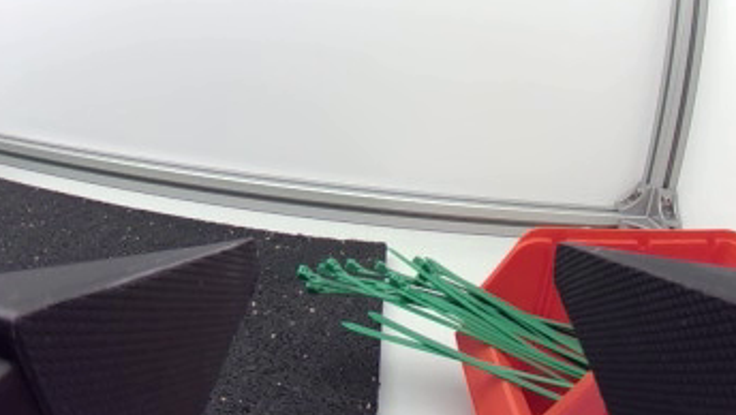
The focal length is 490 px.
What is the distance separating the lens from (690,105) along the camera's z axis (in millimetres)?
536

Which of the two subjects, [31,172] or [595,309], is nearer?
[595,309]

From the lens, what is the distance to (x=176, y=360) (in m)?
0.084

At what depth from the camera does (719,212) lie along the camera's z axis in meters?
0.476

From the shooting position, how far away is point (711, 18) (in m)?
0.480

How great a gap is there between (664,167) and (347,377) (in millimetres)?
513

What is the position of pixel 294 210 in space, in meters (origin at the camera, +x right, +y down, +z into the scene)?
(-0.095, 0.005, 0.623)

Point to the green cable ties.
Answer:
(443,311)

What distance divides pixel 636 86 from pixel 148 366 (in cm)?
67.1

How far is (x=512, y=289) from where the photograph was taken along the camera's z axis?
1.074 ft

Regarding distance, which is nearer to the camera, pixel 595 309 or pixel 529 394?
pixel 595 309

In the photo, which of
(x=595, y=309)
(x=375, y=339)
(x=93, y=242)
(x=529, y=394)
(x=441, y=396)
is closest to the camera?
(x=595, y=309)

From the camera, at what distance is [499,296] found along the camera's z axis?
32.8 centimetres

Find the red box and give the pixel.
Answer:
[520, 407]

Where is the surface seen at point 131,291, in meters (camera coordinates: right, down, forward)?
(-0.037, 0.014, 0.070)

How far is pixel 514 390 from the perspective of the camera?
24.8 cm

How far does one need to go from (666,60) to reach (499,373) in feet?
1.730

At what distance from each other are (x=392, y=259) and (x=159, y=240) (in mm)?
251

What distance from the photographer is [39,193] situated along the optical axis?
0.534 metres
